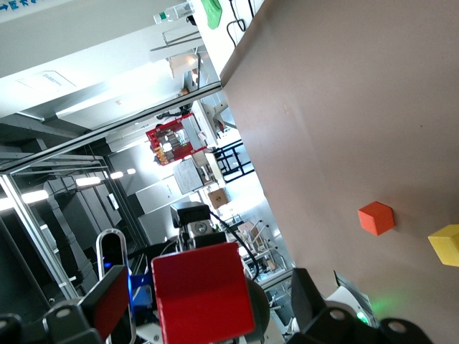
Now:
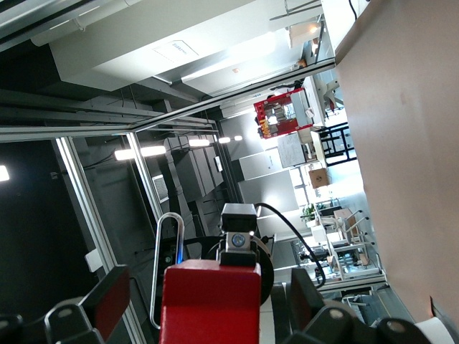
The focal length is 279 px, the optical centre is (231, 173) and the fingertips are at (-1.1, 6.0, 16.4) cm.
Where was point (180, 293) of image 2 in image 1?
[170, 281]
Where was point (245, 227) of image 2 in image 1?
[202, 216]
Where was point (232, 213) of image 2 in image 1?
[186, 208]
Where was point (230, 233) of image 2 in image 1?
[192, 223]
